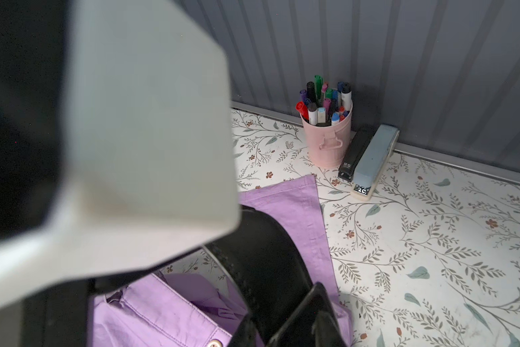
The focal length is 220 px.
1. In this image, how far are the gripper's fingertips from the lilac cloth at x=154, y=331? No need to be exact. Tell me briefly.
The distance separating the lilac cloth at x=154, y=331 from the fingertips is 224 millimetres.
